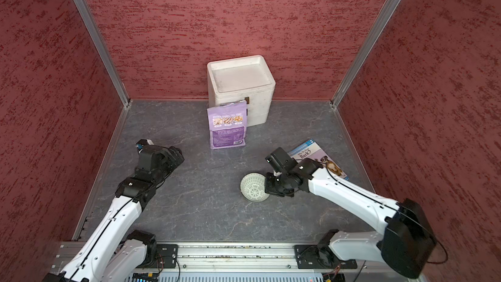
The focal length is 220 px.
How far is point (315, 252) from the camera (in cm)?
75.4
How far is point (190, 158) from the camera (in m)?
1.01
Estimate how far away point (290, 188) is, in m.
0.68
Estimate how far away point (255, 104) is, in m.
0.99
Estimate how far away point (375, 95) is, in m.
0.96
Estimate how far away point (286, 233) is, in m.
0.81
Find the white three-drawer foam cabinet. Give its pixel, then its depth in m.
(252, 80), 0.989 m
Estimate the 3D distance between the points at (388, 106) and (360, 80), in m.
0.22
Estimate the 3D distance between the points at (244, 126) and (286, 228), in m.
0.43
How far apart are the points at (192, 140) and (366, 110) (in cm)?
82.8
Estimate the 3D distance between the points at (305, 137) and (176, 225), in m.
0.70
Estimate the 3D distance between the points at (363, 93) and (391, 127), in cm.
23.4
